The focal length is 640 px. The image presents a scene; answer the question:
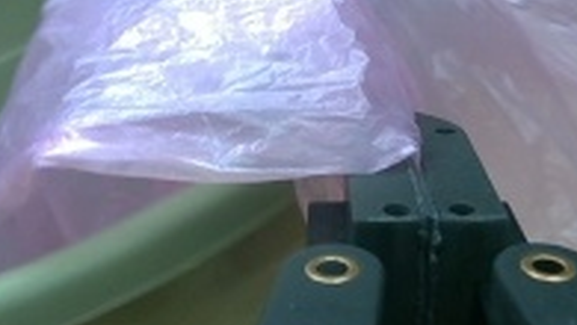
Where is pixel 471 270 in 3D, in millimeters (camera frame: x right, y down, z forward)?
(24, 14, 82)

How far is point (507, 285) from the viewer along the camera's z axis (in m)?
0.070

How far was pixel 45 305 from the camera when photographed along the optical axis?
10.5cm

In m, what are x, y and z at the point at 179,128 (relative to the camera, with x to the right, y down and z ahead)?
(-0.018, -0.006, 0.113)

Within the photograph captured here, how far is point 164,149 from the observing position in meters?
0.111

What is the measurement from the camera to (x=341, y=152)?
10.7 cm

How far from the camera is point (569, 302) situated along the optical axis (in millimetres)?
66

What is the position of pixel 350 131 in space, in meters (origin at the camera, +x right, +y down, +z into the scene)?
(0.011, -0.005, 0.108)

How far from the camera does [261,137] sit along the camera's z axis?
0.110m

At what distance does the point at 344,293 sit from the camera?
0.229 feet

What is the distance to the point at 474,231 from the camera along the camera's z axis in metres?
0.081

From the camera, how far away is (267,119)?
11.1 cm
